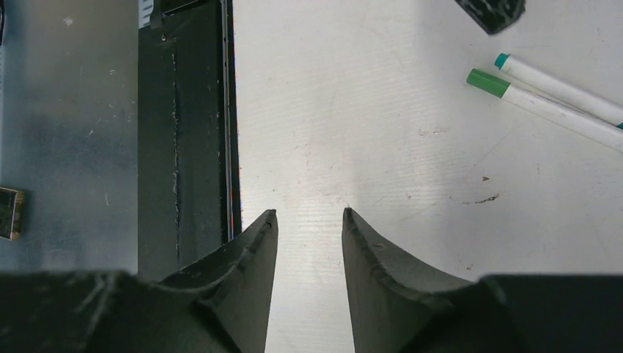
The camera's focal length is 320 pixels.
Give the depth of the spot at 236,306 relative to the camera.
(a) 6.6 centimetres
(b) 12.1 centimetres
a
The spot at 408,273 is how far from the camera?
(a) 4.5 centimetres
(b) 12.7 centimetres
(c) 2.6 centimetres
(d) 7.5 centimetres
d
i need the depth for the spot at 52,242
(a) 47.1 centimetres
(b) 18.4 centimetres
(c) 29.4 centimetres
(d) 75.2 centimetres
a
Compute the norm of the vector from the spot at 570,155 to the spot at 426,109.
(a) 10.9 centimetres
(b) 16.0 centimetres
a
Find the depth of the spot at 153,177.
(a) 39.3 centimetres
(b) 67.8 centimetres
a
